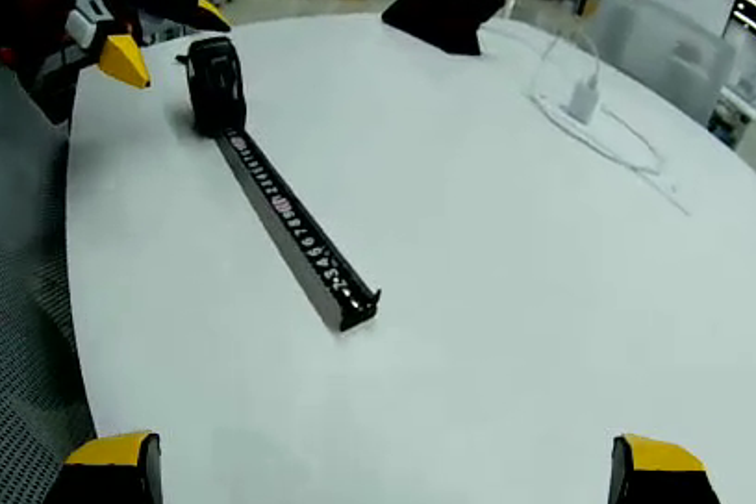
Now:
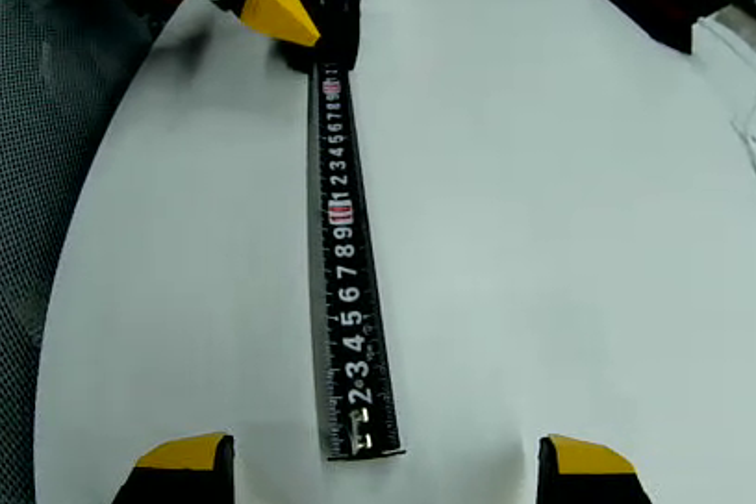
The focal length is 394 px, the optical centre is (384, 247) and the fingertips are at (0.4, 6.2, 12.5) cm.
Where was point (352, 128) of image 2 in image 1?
[267, 163]
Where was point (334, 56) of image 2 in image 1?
[231, 125]
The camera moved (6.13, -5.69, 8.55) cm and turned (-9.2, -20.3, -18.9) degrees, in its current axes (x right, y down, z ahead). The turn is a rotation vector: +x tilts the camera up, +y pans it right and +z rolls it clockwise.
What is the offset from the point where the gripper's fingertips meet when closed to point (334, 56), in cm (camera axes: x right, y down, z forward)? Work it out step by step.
In image 1: (231, 125)
Lens distortion: too large to triangulate
Depth by eye ≈ 24.1 cm
Right of the camera ≈ -3.4 cm
Down from the camera ≈ -12.9 cm
Offset = (right, down, depth) - fingertips = (-3.4, -12.9, 24.1) - (0.4, 6.2, 12.5) = (-3.8, -19.1, 11.6) cm
If I closed now, would that point be between the fingertips? no
